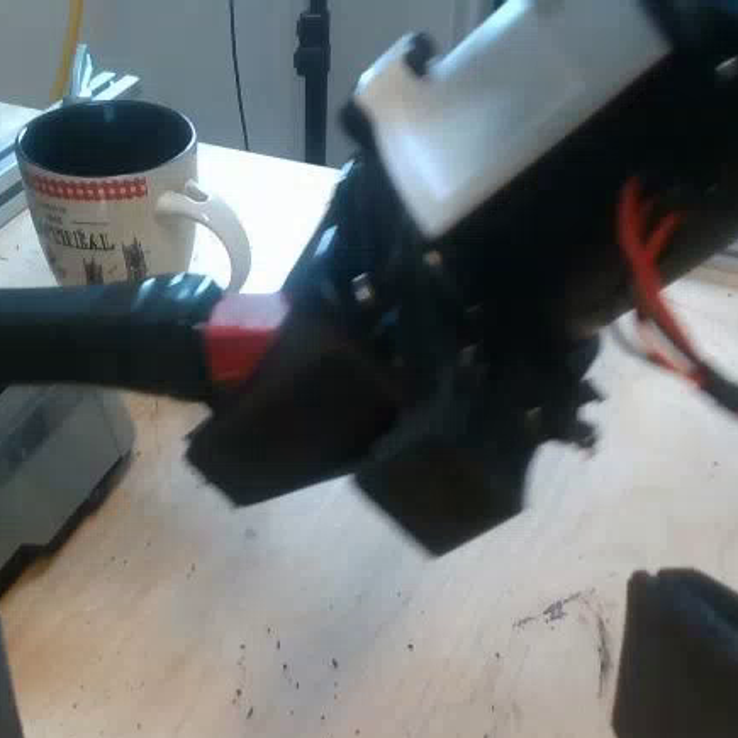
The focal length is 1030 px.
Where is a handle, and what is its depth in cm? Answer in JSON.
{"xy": [195, 204], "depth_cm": 45.6}
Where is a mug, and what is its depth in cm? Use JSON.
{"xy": [109, 182], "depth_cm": 44.2}
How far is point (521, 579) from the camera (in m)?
0.398
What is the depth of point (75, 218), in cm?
45.3
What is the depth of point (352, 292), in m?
0.203
